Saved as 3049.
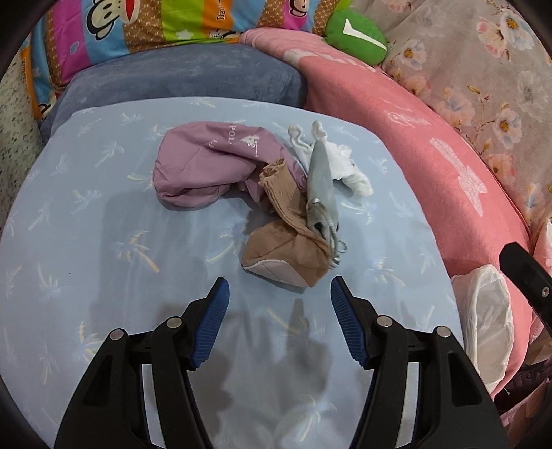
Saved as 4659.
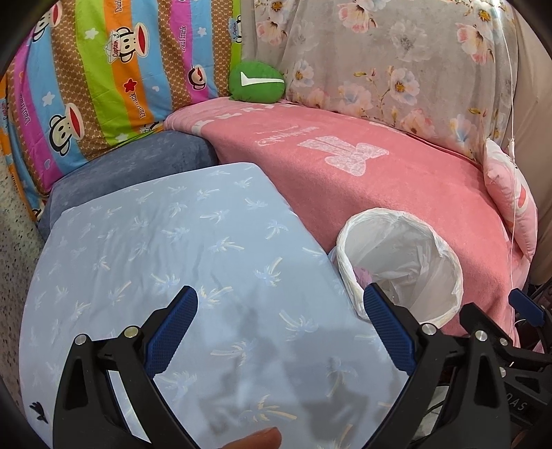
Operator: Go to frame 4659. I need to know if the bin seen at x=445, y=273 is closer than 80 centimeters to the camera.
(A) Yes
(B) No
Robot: A
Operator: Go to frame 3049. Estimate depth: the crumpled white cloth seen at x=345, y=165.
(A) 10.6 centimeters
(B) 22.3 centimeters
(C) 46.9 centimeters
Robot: B
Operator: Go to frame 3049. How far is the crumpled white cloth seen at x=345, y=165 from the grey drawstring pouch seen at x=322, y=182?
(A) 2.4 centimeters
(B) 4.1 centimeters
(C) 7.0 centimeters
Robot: C
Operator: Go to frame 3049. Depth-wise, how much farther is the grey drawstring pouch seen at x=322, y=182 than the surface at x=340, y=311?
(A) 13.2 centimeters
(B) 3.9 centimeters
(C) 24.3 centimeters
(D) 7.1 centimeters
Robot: D
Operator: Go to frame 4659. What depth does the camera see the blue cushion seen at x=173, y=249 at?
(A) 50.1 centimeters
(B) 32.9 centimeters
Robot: B
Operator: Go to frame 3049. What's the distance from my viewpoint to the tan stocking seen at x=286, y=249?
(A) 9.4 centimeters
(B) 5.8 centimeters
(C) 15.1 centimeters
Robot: C
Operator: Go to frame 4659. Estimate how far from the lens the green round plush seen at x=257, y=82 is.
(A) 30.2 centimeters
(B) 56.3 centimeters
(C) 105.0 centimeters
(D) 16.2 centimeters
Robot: C
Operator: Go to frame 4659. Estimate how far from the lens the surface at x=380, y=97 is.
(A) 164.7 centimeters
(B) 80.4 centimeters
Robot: B
